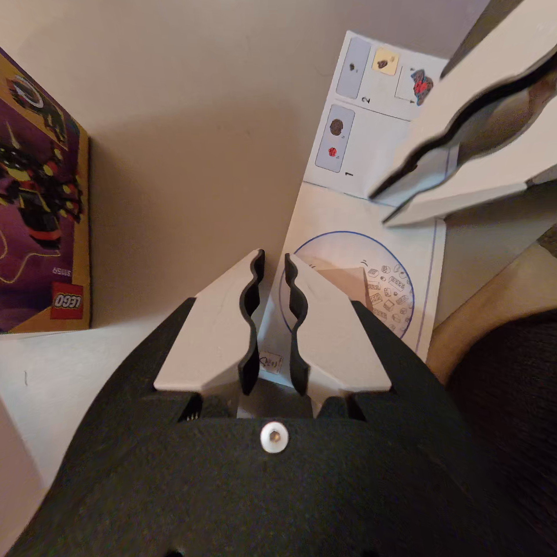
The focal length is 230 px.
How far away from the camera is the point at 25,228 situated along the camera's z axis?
11.2 centimetres

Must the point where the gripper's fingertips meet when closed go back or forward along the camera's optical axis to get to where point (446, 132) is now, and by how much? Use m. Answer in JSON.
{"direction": "back", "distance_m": 0.034}

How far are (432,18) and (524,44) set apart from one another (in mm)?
169

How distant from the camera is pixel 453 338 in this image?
20.2 cm

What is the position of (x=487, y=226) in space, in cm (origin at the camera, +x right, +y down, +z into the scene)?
(15.0, -3.8, 16.8)

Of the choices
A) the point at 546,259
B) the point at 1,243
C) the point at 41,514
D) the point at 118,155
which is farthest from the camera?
the point at 546,259

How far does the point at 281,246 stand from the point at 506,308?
21.7 cm

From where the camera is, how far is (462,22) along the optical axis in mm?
203

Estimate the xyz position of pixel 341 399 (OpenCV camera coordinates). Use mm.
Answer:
(16, 32, 61)

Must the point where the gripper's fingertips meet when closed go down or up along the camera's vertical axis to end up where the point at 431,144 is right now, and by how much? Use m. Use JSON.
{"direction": "up", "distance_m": 0.059}

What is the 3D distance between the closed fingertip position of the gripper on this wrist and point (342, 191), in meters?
0.069

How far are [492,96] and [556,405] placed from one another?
16.7 centimetres

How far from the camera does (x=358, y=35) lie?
0.196 m

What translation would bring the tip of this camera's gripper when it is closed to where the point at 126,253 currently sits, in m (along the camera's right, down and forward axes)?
(-0.101, -0.002, 0.002)

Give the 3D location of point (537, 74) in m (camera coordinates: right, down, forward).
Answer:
(0.110, -0.087, 0.099)

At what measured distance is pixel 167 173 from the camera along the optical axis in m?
0.167

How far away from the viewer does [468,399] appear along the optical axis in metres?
0.162

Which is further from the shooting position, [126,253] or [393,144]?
[393,144]

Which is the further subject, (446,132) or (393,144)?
(393,144)

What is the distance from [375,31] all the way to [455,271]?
0.692 feet

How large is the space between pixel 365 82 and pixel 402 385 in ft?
0.742

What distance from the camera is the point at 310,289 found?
0.102 meters

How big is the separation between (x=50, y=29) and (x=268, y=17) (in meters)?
0.173

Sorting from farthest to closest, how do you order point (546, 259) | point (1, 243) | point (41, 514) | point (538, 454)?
point (546, 259) → point (538, 454) → point (1, 243) → point (41, 514)

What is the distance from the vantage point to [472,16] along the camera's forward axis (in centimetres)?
20.4

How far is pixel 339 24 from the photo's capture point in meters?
0.197

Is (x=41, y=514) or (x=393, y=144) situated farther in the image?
(x=393, y=144)
